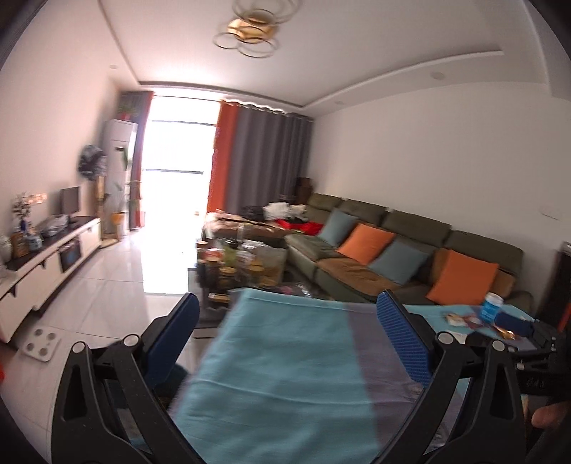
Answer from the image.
**Question:** does the surface at (274,101) sit closer to the lens than the surface at (407,155) does
**Answer:** no

**Question:** Work out how far the surface at (259,217) is from the camera's viewpoint. Measure in metres. Just the number.
**Answer:** 3.15

**Question:** Compute the depth of the surface at (377,328) in camera coordinates. Measure in metres. Just the number.
**Answer:** 0.41

**Question:** nearer the camera? the surface at (212,317) or the surface at (461,251)
**Answer:** surface at (212,317)

**Question:** What's the z-distance of the surface at (366,252) from the camera? Measure in metres. Just the number.
**Answer:** 1.93

